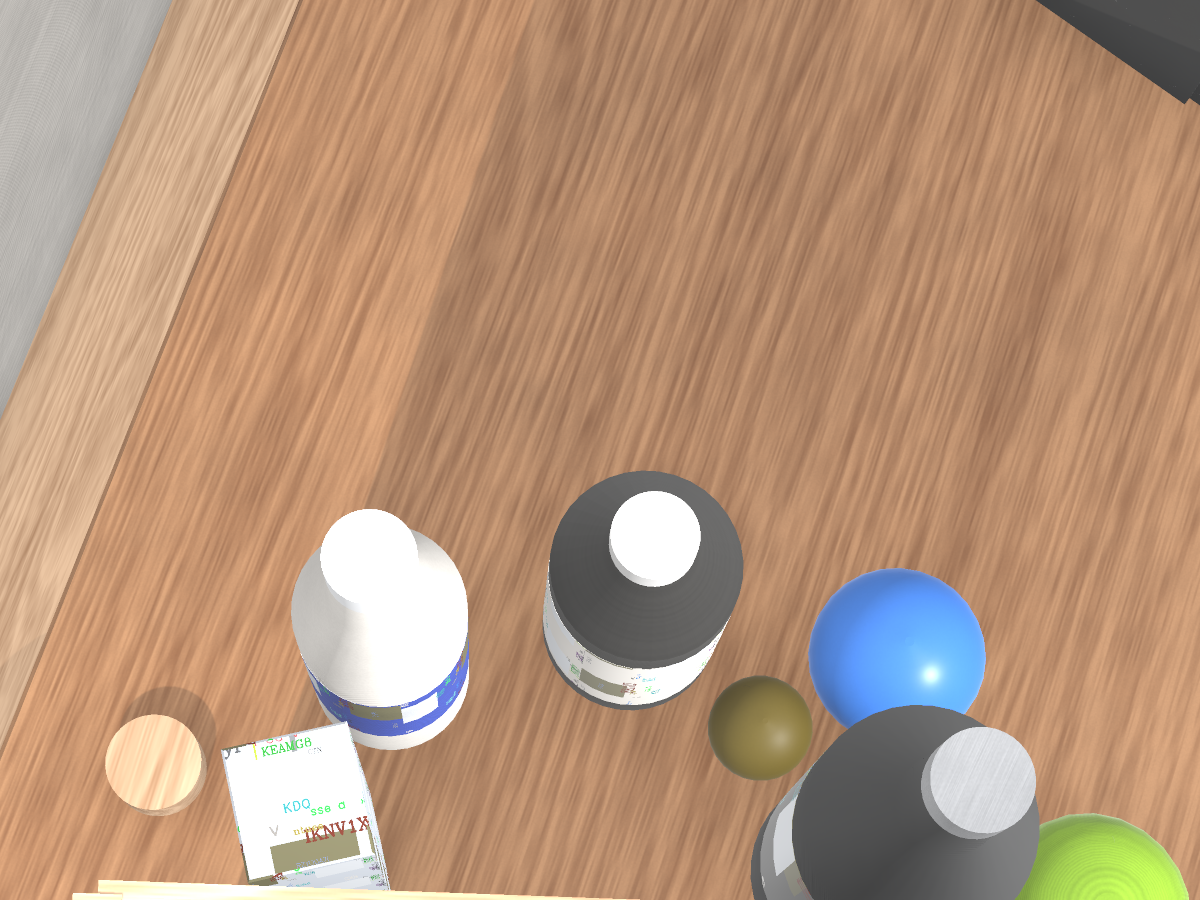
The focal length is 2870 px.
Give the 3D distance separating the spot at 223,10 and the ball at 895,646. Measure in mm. 1113
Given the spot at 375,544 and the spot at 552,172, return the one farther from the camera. spot at 552,172
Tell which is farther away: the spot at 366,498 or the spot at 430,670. spot at 366,498
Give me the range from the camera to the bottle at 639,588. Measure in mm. 969
